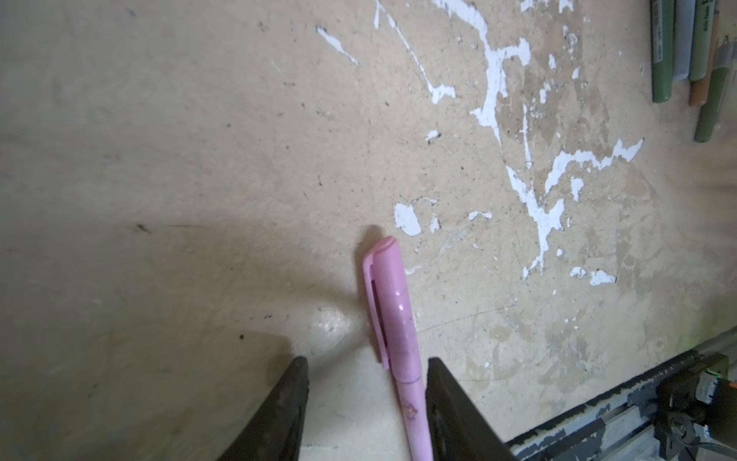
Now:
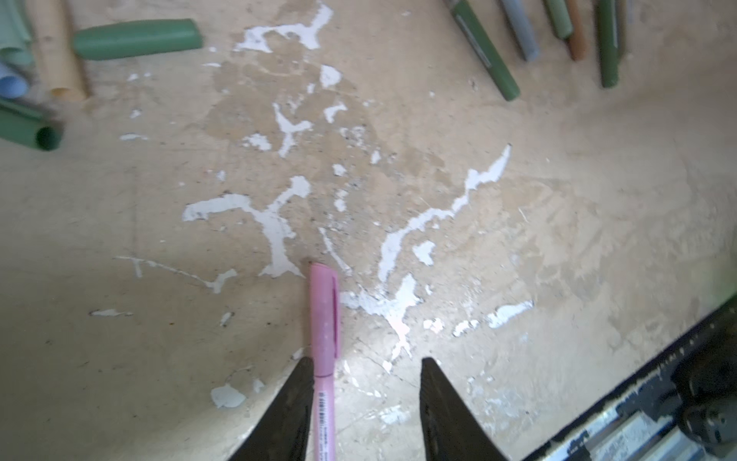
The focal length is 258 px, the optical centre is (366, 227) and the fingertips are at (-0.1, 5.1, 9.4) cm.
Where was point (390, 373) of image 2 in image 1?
[525, 280]
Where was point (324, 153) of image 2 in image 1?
[548, 36]
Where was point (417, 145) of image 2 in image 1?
[600, 88]
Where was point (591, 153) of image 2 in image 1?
[674, 185]
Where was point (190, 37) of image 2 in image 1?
out of view
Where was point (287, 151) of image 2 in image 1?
[526, 8]
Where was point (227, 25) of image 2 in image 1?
out of view
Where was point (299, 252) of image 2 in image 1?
[504, 116]
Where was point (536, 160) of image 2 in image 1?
[651, 165]
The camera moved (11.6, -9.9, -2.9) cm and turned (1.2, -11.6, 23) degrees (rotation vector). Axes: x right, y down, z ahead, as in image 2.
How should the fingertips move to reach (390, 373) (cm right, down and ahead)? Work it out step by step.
In image 1: (525, 280)
Lens distortion: small
With the camera's turn undone = (525, 280) rotated by (-1.2, 11.6, -23) degrees = (619, 205)
Shift in x = 619 − 390 = 229 px
Pixels from centre = 619 − 366 = 253 px
Depth = (focal length × move right − pixels from centre × move ahead) ÷ shift = (258 × 11.6 − 253 × (-2.9)) ÷ 229 = (2992.8 − (-733.7)) ÷ 229 = 3726.5 ÷ 229 = 16.3 cm
Right of the camera ≈ 1.5 cm
Down from the camera ≈ 8.6 cm
Offset = (right, down, depth) − fingertips = (1.5, 8.6, 16.3) − (-0.1, 5.1, 9.4) = (1.6, 3.5, 6.9) cm
Would closing now pinch that exact spot? no
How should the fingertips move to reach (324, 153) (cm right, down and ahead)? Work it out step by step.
In image 1: (548, 36)
Lens distortion: small
With the camera's turn undone = (548, 36) rotated by (-1.2, 11.6, -23) degrees = (525, -56)
Shift in y = -56 − 153 = -209 px
Pixels from centre = -56 − 227 = -283 px
Depth = (focal length × move down − pixels from centre × move ahead) ÷ shift = (258 × (-9.9) − (-283) × (-2.9)) ÷ (-209) = (-2554.2 − 820.7) ÷ (-209) = -3374.9 ÷ (-209) = 16.1 cm
Right of the camera ≈ -2.6 cm
Down from the camera ≈ -4.3 cm
Offset = (right, down, depth) − fingertips = (-2.6, -4.3, 16.1) − (-0.1, 5.1, 9.4) = (-2.5, -9.4, 6.7) cm
Would closing now pinch that exact spot? no
